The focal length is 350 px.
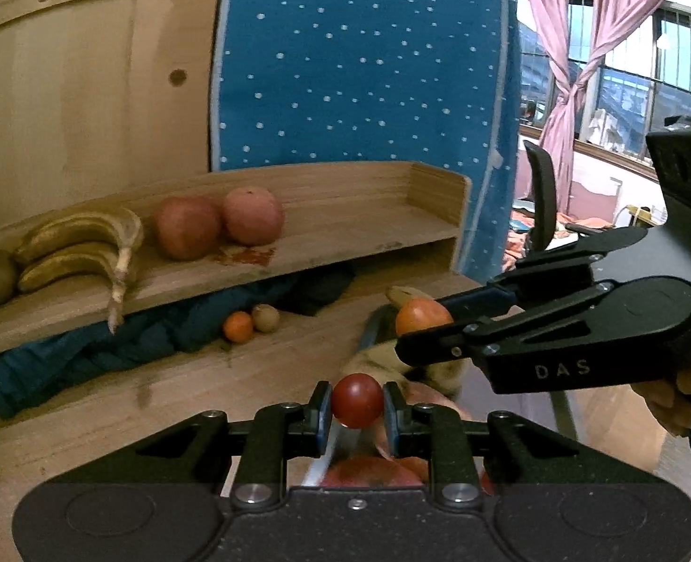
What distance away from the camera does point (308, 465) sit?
0.21 meters

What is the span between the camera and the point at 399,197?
512 mm

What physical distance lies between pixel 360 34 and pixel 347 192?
21.5 cm

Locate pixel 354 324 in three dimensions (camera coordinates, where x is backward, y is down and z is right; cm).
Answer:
(-36.1, 4.4, 0.9)

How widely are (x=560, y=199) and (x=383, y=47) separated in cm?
227.1

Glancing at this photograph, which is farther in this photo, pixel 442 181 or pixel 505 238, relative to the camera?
pixel 505 238

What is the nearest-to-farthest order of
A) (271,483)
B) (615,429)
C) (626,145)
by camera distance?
(271,483) → (615,429) → (626,145)

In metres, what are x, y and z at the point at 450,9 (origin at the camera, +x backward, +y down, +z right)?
(-0.375, -0.390, 0.143)

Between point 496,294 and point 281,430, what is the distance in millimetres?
135

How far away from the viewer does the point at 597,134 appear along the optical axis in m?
1.83

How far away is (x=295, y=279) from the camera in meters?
0.37

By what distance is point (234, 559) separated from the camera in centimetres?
3.8

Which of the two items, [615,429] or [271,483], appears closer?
[271,483]

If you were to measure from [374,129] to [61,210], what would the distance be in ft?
1.30

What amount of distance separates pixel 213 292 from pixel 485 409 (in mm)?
255

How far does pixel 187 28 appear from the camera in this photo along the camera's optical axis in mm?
266

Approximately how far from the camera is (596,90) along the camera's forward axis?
172.7 cm

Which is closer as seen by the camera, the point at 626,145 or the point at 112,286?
the point at 112,286

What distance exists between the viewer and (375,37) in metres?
0.37

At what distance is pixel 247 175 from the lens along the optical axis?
0.37m

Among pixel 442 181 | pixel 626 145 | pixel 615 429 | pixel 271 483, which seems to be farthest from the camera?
pixel 626 145

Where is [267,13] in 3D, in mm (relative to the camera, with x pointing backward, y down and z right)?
(-300, -296, -88)

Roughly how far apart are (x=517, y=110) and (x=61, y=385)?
70.3 cm
